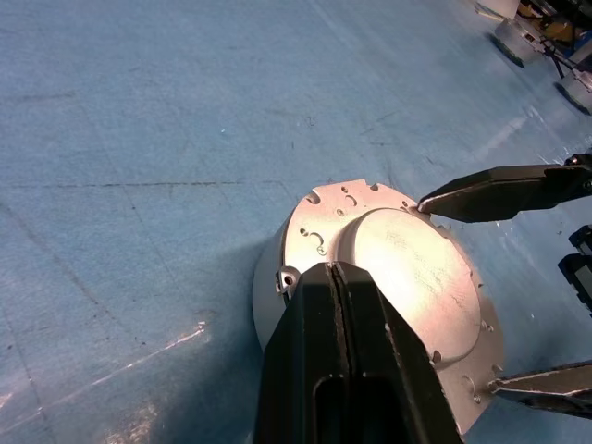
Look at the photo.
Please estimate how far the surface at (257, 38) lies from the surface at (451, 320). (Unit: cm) The distance of the surface at (257, 38) from the surface at (451, 320) is about 24.1 cm.
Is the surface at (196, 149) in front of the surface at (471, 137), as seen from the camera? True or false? True
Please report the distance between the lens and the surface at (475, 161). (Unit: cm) Along the camera's viewing axis, the surface at (475, 161) is 34.1 cm out.
